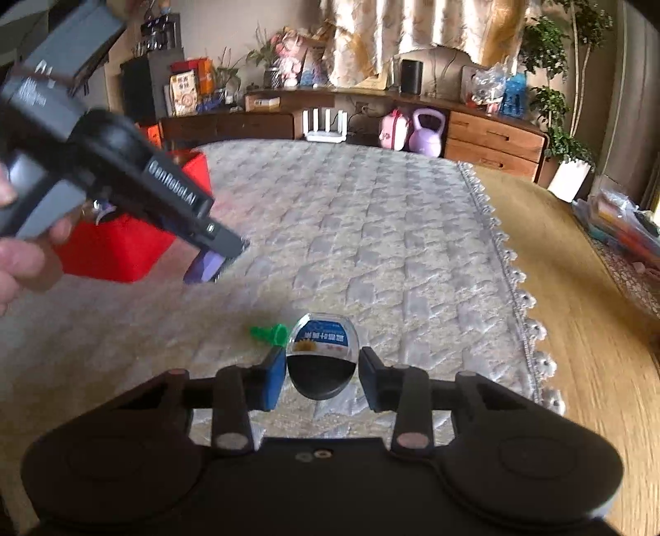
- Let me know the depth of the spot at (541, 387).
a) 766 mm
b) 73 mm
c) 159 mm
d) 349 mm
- c)
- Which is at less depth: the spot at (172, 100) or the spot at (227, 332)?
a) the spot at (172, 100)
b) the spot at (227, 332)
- b)
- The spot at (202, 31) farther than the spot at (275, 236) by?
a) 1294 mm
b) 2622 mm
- a)
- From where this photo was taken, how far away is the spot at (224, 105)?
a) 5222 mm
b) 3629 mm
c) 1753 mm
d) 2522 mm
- c)
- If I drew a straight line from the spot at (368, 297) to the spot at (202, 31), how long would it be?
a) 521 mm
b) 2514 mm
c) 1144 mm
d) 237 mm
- b)
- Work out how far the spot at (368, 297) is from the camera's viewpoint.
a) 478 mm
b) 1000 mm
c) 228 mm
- c)
